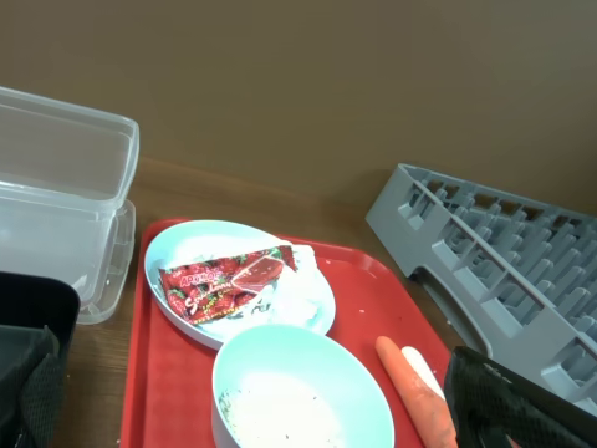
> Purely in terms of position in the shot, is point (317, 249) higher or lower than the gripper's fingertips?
Higher.
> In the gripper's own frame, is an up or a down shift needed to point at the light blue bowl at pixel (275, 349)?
Down.
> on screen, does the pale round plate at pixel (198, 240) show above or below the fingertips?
Above.
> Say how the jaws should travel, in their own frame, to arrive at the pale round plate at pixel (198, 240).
5.6 cm left, 12.6 cm down, 29.9 cm forward.
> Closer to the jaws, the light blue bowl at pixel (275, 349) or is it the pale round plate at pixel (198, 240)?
The light blue bowl.
